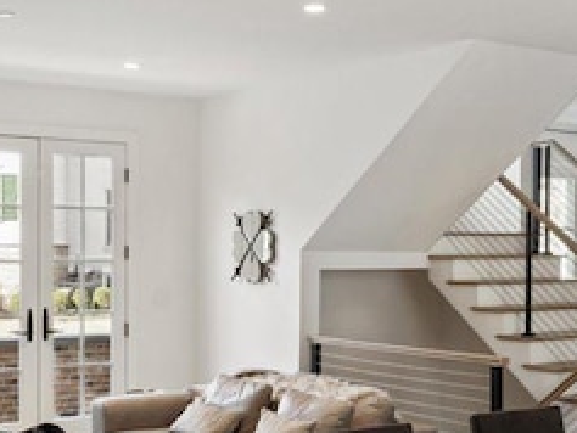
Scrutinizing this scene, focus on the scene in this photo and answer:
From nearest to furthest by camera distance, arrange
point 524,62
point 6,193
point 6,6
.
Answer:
point 6,6 < point 524,62 < point 6,193

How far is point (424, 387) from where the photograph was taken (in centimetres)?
660

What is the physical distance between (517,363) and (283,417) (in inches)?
106

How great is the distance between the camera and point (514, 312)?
7231 millimetres

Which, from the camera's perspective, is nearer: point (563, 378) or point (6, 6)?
point (6, 6)

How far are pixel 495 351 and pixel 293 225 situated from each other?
5.76ft

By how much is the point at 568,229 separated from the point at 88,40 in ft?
20.1

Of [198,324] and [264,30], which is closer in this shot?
[264,30]

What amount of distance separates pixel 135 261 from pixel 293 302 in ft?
4.82

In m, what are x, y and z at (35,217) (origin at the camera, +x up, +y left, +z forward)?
(-0.01, 1.83, 7.18)

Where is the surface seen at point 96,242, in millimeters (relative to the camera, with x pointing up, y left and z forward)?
(-196, 1444, 7456)

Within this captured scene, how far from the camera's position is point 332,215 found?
21.3ft

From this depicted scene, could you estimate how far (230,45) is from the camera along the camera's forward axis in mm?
5796

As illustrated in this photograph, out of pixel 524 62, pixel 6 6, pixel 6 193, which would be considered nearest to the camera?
pixel 6 6

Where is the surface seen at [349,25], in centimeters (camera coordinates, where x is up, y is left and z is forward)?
(98, -31, 526)

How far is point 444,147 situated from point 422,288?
1958mm

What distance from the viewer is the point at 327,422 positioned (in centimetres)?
456

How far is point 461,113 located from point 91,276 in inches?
120

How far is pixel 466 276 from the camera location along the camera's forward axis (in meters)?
7.44

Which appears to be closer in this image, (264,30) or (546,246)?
(264,30)

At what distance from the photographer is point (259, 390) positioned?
17.9ft

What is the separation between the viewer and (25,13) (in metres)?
5.05

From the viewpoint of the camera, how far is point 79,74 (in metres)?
6.84
